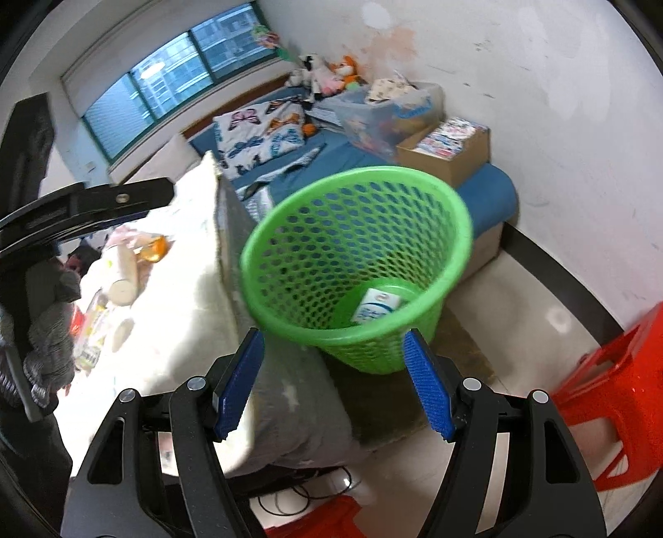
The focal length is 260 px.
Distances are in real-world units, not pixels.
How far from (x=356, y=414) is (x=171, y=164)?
1.701 metres

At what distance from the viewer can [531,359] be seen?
0.590 meters

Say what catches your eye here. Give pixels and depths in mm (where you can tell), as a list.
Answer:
- cream cylindrical bottle [121, 269]: 281 mm
- basket [356, 182]: 369 mm
- red plastic stool [613, 389]
- orange translucent plastic container [154, 248]: 330 mm
- white patterned bedspread [174, 306]: 250 mm

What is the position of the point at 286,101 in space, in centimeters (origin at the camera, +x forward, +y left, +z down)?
(138.2, 30.7, -107.2)

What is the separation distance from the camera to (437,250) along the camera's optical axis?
337 millimetres

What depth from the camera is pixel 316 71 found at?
4.003 ft

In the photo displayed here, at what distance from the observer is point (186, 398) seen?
0.062 metres

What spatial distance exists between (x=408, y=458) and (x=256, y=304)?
0.678m

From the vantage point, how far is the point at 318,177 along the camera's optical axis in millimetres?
977

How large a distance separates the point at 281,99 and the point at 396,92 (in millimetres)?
987

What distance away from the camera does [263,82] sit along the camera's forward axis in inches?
71.35

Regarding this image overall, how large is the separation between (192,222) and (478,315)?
0.859 metres

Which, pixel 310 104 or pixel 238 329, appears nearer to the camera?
pixel 238 329

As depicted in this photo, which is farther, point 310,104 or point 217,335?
point 310,104

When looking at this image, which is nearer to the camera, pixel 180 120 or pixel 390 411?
pixel 390 411

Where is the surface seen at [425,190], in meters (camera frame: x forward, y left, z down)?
(0.305, -0.119, -0.099)

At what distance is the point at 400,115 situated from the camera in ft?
2.353

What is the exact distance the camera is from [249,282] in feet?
0.917
